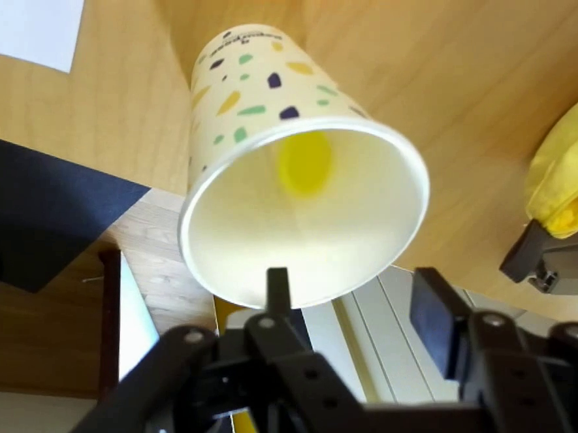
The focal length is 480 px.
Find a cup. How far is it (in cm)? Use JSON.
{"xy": [306, 203], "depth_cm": 22.0}
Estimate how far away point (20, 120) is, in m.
0.233
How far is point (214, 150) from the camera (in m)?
0.150
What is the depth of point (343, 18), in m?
0.231
